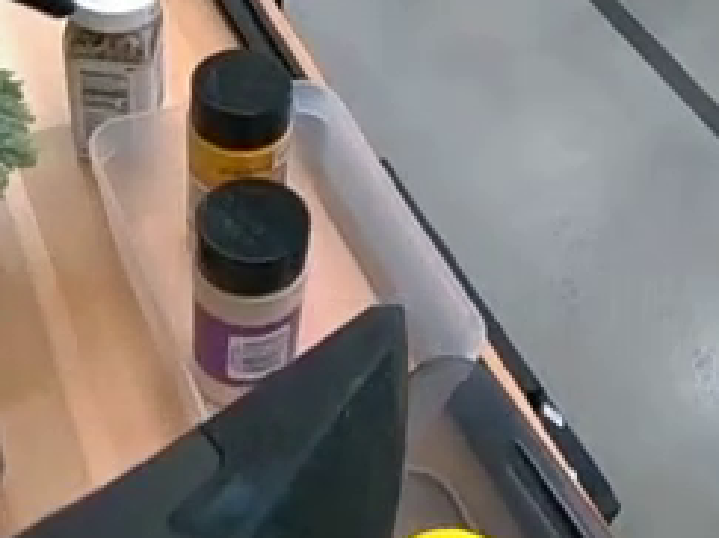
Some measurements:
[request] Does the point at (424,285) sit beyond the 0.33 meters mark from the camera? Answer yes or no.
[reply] Yes
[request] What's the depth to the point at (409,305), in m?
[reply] About 0.48 meters.
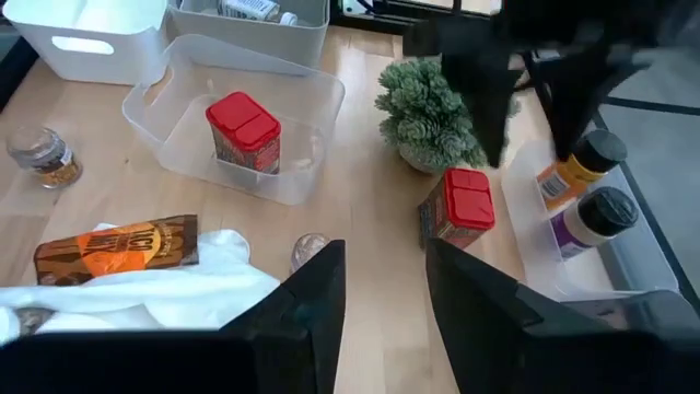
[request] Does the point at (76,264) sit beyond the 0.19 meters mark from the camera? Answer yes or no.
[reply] Yes
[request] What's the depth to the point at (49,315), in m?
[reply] About 0.24 meters.
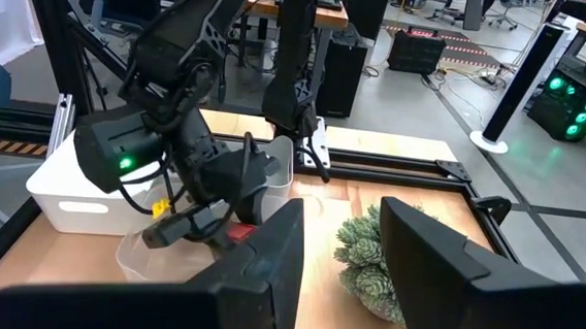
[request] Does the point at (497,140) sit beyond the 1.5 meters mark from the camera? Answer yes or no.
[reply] Yes
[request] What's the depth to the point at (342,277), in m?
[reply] About 0.42 meters.
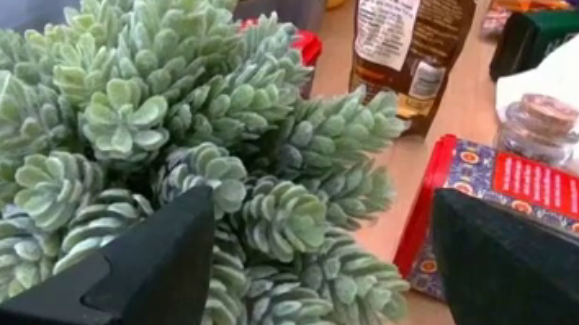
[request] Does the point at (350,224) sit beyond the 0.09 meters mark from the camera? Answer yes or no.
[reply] Yes
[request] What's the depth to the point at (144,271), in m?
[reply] About 0.07 meters.
